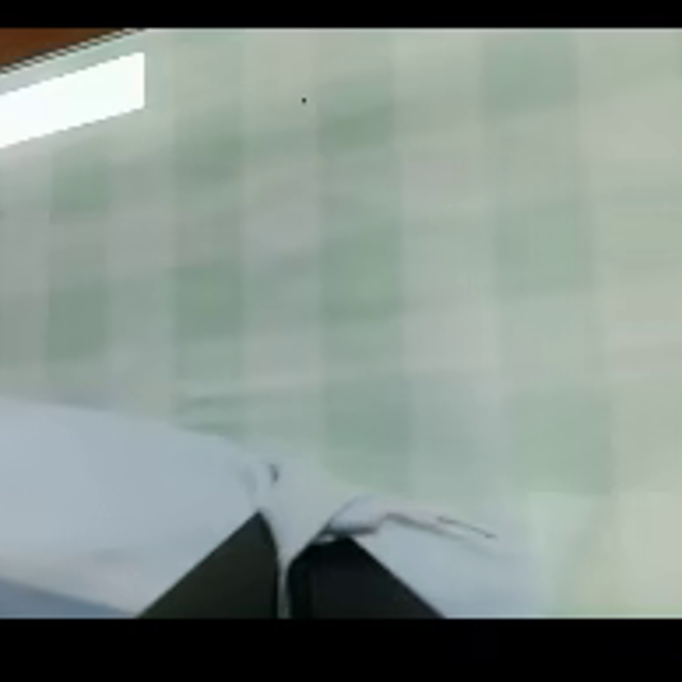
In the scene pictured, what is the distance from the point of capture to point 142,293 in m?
0.41

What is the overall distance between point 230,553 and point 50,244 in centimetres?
32.7

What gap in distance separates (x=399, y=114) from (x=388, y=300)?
0.295 ft

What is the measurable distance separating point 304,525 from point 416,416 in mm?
180

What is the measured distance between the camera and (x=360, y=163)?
383 mm

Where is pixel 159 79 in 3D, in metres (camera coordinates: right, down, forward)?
(-0.098, -0.142, 0.435)

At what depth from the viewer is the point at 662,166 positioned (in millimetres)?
335

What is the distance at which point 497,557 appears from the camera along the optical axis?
33.0 centimetres

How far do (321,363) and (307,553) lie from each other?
0.21 m

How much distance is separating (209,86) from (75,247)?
112 mm

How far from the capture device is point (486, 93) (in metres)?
0.37

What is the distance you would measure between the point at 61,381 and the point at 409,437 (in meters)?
0.19

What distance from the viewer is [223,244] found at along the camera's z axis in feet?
1.31

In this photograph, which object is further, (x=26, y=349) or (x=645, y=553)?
(x=26, y=349)

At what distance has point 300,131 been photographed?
39.8cm

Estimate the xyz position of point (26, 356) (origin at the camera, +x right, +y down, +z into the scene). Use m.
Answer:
(-0.171, 0.008, 0.427)

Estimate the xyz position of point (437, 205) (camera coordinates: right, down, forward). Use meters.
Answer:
(0.043, -0.060, 0.365)

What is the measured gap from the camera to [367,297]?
1.199 ft

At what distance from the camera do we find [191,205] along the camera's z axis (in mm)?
410
